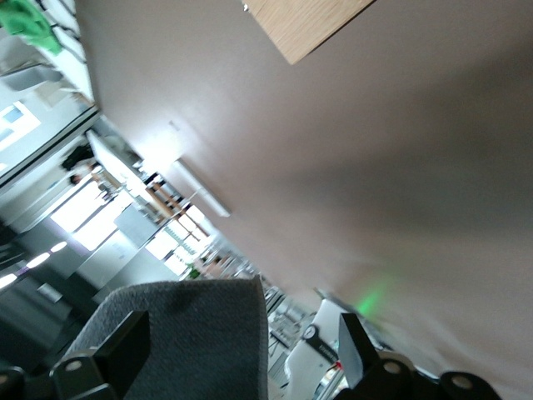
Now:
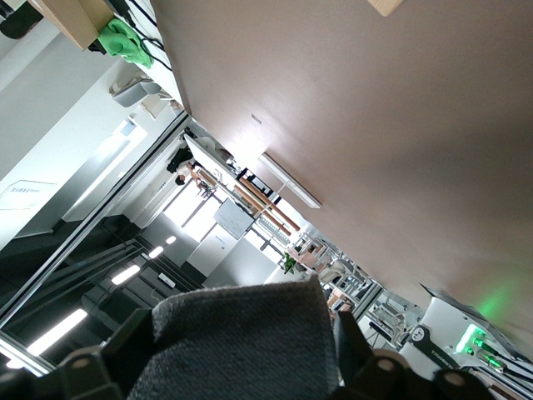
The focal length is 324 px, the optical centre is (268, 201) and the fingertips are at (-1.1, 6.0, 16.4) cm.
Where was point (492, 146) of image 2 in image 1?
[365, 172]
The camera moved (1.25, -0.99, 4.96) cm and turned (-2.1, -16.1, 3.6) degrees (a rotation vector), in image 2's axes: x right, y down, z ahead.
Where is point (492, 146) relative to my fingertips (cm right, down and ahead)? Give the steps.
In image 1: (365, 172)
Lens distortion: small, but the parallax is too slight for a reliable depth
Depth ≈ 28.1 cm
Right of the camera ≈ 19.7 cm
Down from the camera ≈ -4.9 cm
From the fingertips = (right, down, depth) - fingertips = (19.7, -4.9, 28.1) - (-1.1, 6.0, 16.4) = (20.8, -10.9, 11.7) cm
If I closed now, would that point be between the fingertips? no
